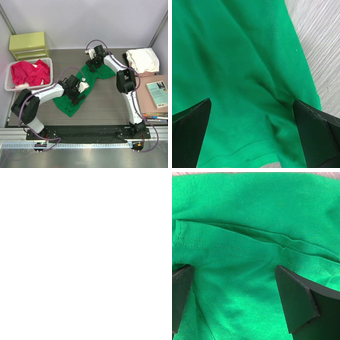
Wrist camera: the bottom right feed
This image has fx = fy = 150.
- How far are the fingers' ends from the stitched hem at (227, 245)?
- 3cm
